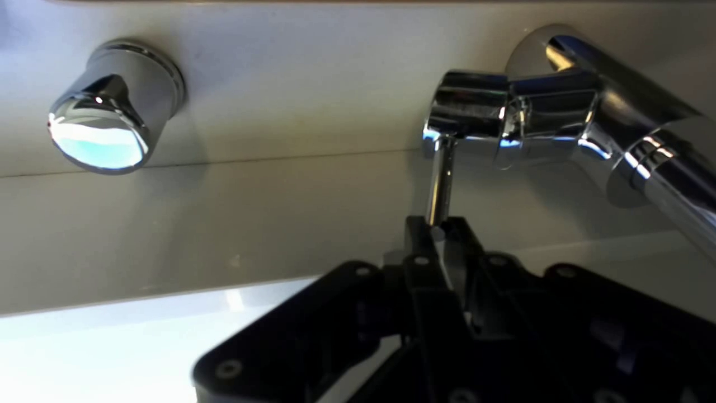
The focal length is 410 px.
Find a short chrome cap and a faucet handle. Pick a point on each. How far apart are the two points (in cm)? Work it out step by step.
Short chrome cap: at (112, 112), depth ≈ 17.4 cm
Faucet handle: at (442, 182), depth ≈ 18.1 cm
Offset across the image ≈ 14.4 cm
Depth offset = 18.1 − 17.4 = 0.7 cm
Total distance = √(offset across the image² + depth offset²) = √(14.4² + 0.7²) = 14.4 cm
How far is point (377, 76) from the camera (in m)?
0.248
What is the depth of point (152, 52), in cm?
20.9
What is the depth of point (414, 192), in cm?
25.9
